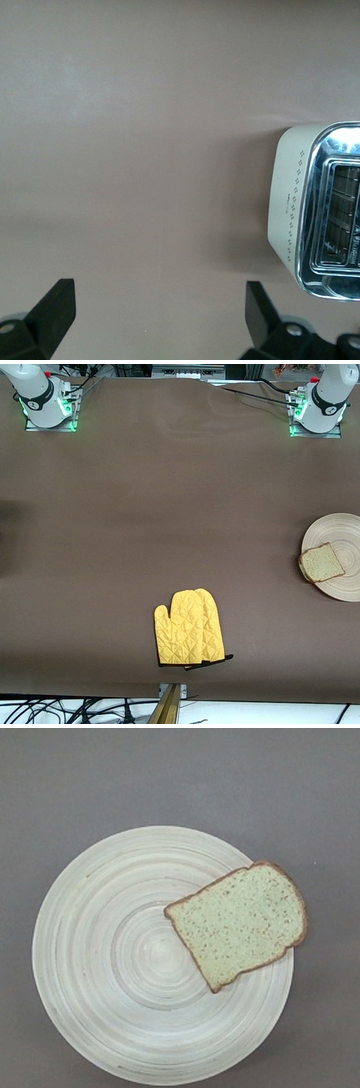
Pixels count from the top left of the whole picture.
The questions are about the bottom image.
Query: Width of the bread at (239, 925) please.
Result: 0.14 m, roughly.
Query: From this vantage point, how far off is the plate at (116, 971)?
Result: I'd say 0.56 m.
